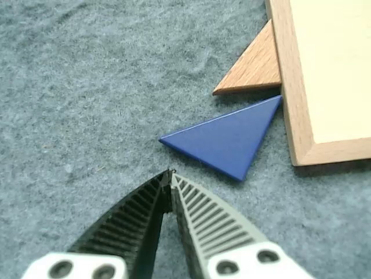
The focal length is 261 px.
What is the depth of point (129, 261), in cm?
7.8
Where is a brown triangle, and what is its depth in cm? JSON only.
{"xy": [255, 70], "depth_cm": 13.2}
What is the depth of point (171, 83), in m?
0.145
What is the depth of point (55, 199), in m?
0.145
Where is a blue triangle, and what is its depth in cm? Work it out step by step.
Position in the image: (229, 140)
Opposite edges: (219, 116), (241, 180)
Size in the image = sqrt((241 - 219)^2 + (180 - 116)^2) = 68 px
Real size ≈ 3.3 cm
Distance from the camera = focal length * real size / size in the image = 261 * 3.3 / 68 = 12.7 cm
